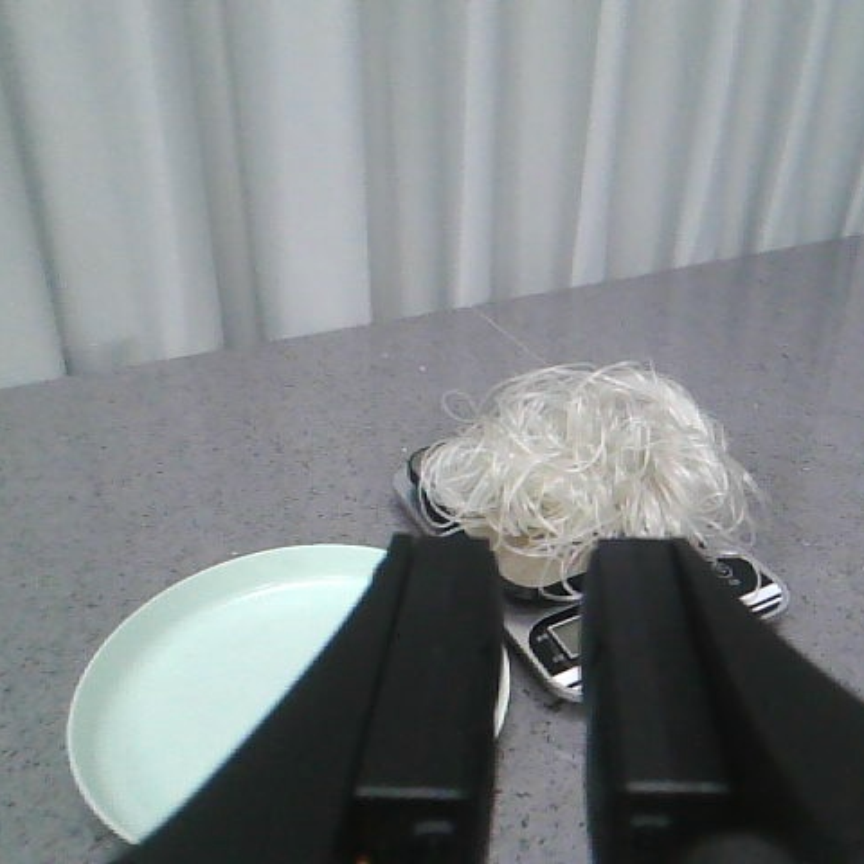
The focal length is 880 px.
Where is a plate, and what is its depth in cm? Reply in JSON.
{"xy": [202, 661], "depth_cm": 41.5}
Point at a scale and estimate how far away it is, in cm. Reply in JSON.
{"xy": [540, 629], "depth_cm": 42.4}
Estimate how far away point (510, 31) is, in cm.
75.5
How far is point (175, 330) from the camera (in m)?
0.70
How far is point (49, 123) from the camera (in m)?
0.61
